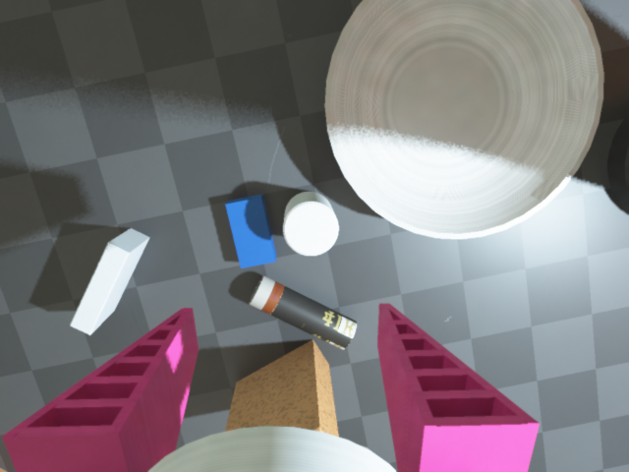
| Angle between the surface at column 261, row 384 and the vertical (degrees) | 0 degrees |
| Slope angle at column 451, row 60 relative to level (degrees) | 0 degrees |
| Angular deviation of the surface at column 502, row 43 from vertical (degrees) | 58 degrees |
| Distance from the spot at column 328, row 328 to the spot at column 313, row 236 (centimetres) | 7 cm |
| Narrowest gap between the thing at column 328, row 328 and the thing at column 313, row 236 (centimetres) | 3 cm |
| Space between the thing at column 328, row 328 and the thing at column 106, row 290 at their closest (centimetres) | 8 cm |
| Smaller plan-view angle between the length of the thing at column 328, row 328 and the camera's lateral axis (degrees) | 28 degrees |
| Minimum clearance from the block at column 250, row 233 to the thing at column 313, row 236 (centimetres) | 1 cm |
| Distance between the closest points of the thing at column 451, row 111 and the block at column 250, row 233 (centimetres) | 6 cm |
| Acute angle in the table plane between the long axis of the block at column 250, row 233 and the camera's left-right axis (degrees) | 79 degrees |
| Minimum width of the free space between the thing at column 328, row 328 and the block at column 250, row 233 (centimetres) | 1 cm |
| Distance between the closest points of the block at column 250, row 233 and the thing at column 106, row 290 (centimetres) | 6 cm |
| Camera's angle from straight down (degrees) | 13 degrees |
